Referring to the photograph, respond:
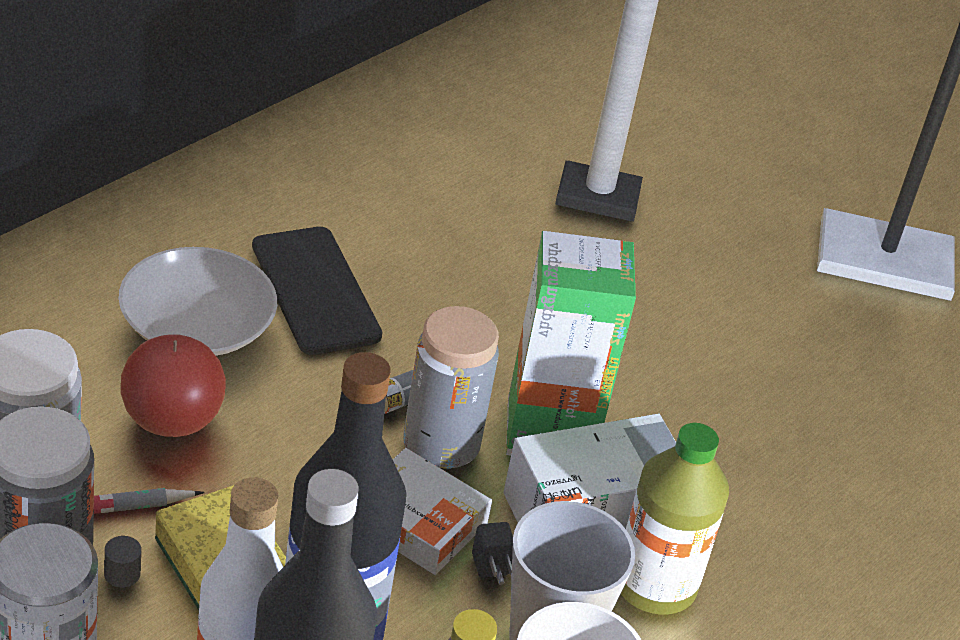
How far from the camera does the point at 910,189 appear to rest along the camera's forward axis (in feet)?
6.128

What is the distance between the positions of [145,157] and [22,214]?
151 mm

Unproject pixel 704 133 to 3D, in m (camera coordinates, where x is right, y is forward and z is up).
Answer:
(0.226, 2.046, 0.188)

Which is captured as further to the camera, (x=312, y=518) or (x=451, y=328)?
(x=451, y=328)

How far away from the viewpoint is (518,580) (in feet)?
4.783

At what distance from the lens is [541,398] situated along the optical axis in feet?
5.342

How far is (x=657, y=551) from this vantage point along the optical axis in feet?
5.003

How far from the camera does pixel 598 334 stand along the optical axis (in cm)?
158.0

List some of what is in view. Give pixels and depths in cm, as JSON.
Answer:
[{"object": "phone", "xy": [316, 290], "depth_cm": 177.9}]

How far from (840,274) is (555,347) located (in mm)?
422

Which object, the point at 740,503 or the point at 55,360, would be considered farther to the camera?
the point at 740,503

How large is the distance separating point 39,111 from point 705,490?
763 mm

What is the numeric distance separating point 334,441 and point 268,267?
0.491m

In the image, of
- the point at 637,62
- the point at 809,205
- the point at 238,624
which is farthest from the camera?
the point at 809,205

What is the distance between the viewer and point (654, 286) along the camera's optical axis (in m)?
1.858

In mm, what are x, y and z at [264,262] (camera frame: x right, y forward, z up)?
(-190, 1797, 51)

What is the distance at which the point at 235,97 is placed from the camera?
2094mm

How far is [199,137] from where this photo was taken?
2.086 m
